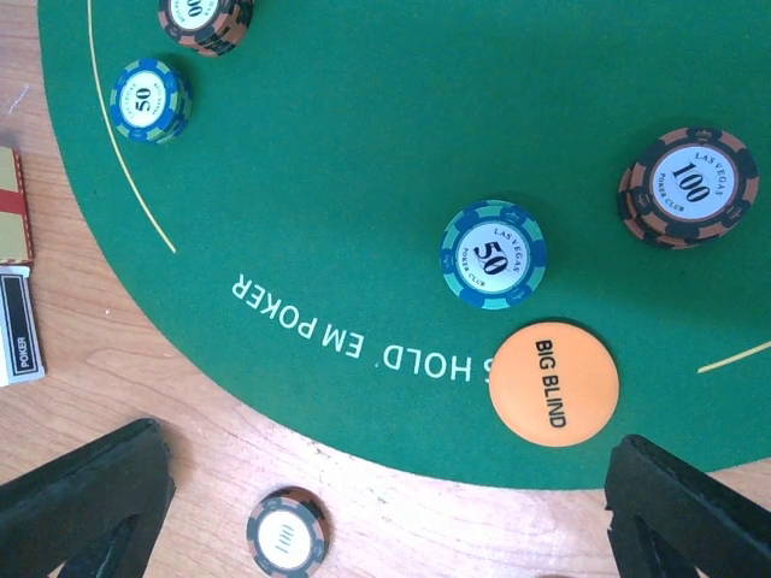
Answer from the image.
(1) Relative to the hand, does the orange BIG BLIND disc fall on the left or right?
Solution: right
(2) How much farther forward along the approach axis is the orange BIG BLIND disc than the fingertips (centimeters)? No need to be exact. Leave out the unit.
Solution: 8
